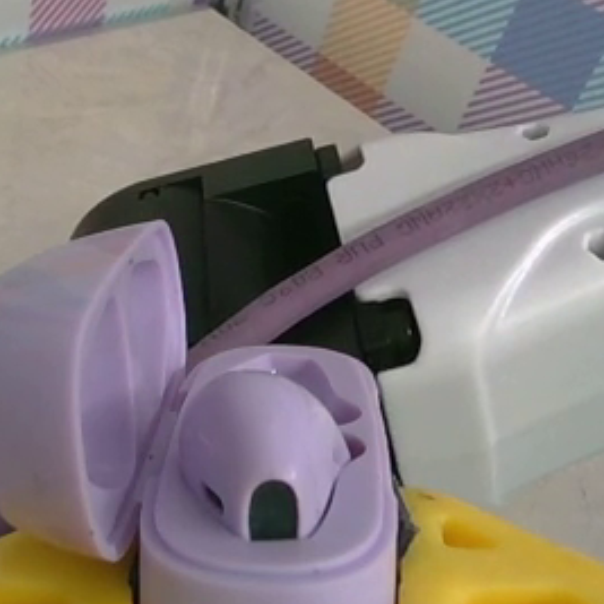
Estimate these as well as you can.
> Which side edge of the image, right or left, would the lid reach first if pushed sideways along the shortest route out? Format: JSON
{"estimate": "left"}
> If this photo were rotated a full 360 degrees, would the lid end up to the left or right of the lilac earbud seen at (261, 444)? Format: JSON
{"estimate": "left"}
